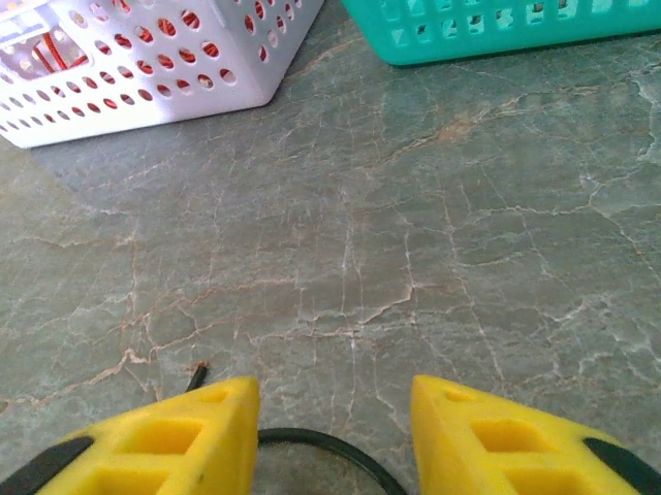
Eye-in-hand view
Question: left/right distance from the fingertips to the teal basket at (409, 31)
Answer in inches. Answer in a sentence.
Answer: It's 1.2 in to the right.

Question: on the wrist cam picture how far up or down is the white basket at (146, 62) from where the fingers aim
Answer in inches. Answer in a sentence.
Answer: That's 2.6 in up, gripper frame.

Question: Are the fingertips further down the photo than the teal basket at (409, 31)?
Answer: Yes.

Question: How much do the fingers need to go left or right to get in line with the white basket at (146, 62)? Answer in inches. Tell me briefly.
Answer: For the white basket at (146, 62): 3.8 in to the left.

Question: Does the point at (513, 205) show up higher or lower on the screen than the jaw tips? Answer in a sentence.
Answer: The point at (513, 205) is higher in the picture.

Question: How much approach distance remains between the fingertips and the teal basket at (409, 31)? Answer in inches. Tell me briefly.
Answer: Something like 4.9 in.

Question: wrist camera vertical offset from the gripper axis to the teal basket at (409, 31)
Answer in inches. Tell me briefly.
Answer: Estimate: 3.1 in up.

